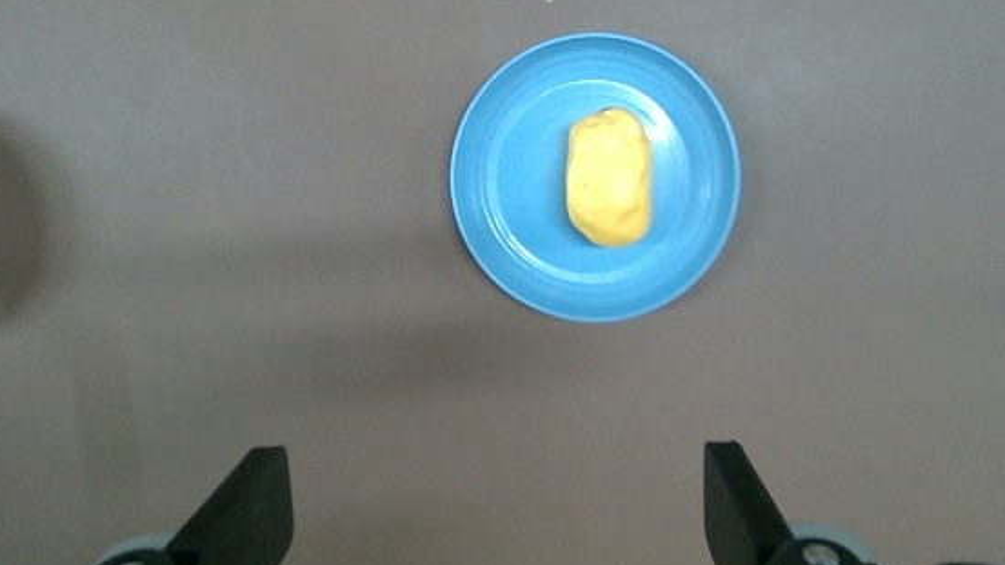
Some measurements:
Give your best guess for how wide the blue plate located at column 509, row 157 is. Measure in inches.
The estimated width of the blue plate located at column 509, row 157 is 7.8in.
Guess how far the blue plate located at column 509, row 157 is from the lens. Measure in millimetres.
The blue plate located at column 509, row 157 appears at a camera distance of 498mm.
